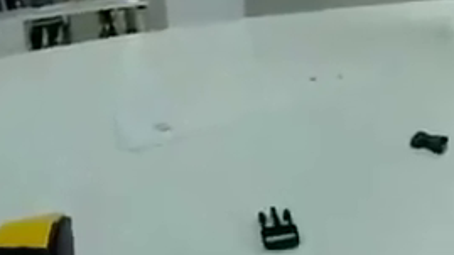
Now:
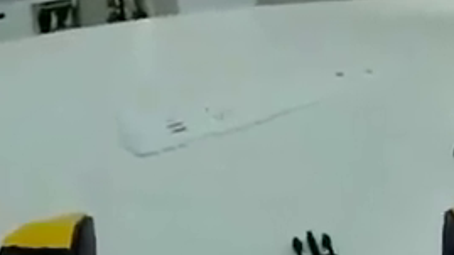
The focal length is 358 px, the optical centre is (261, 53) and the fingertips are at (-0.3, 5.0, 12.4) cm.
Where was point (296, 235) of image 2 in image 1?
[264, 219]
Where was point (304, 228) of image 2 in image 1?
[274, 213]
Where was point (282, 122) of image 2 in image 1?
[261, 121]
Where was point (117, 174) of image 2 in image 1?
[104, 177]
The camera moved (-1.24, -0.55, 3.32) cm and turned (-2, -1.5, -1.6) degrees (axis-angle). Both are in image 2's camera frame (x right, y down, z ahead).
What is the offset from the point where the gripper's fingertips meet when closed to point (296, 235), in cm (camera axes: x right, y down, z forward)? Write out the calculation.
Match in image 1: (264, 219)
Lens distortion: too large to triangulate
Estimated depth ~ 16.0 cm
Right of the camera ~ 1.7 cm
Down from the camera ~ 9.0 cm
From the fingertips = (right, down, depth) - fingertips = (1.7, 9.0, 16.0) - (-0.3, 5.0, 12.4) = (2.0, 4.0, 3.6) cm
Would the fingertips close on that exact spot? no
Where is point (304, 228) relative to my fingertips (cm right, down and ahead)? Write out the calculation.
Match in image 1: (274, 213)
Lens distortion: too large to triangulate
Estimated depth ~ 16.5 cm
Right of the camera ~ 2.2 cm
Down from the camera ~ 8.8 cm
From the fingertips = (right, down, depth) - fingertips = (2.2, 8.8, 16.5) - (-0.3, 5.0, 12.4) = (2.5, 3.8, 4.1) cm
Would the fingertips close on that exact spot? no
